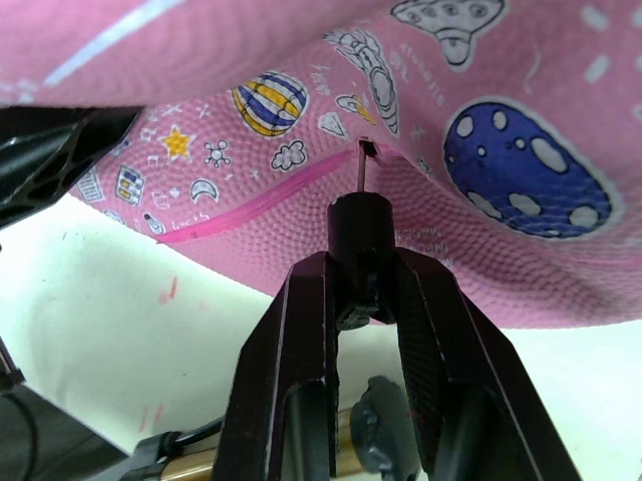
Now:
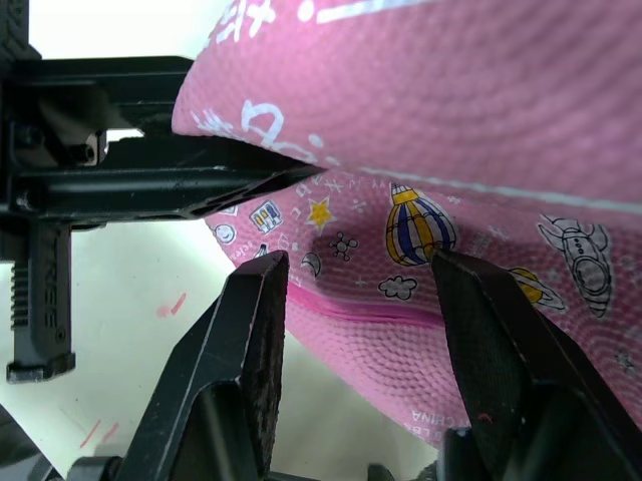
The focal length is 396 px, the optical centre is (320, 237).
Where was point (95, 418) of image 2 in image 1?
[143, 404]
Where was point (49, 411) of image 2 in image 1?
[105, 408]
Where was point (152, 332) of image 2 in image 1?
[161, 319]
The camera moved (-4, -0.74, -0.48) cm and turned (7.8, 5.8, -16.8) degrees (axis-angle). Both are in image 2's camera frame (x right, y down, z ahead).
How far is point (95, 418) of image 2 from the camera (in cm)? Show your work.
Same point in image 1: (143, 404)
Lens distortion: small
Corrected for the turn = (143, 404) rotated by (-7.8, -5.8, 16.8) degrees = (24, 410)
Disparity in x = 24 - 95 = -71 px
Pixels from centre = 24 - 320 = -296 px
Depth = (focal length × move right - pixels from centre × move ahead) / disparity = (396 × (-4) - (-296) × (-0.48)) / (-71) = (-1584 - 142.08) / (-71) = -1726.08 / (-71) = 24.3 cm
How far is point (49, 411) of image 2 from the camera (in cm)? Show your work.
Same point in image 1: (105, 408)
Lens distortion: small
Corrected for the turn = (105, 408) rotated by (-7.8, -5.8, 16.8) degrees = (-21, 403)
Disparity in x = -21 - 49 = -70 px
Pixels from centre = -21 - 320 = -341 px
Depth = (focal length × move right - pixels from centre × move ahead) / disparity = (396 × (-4) - (-341) × (-0.48)) / (-70) = (-1584 - 163.68) / (-70) = -1747.68 / (-70) = 25.0 cm
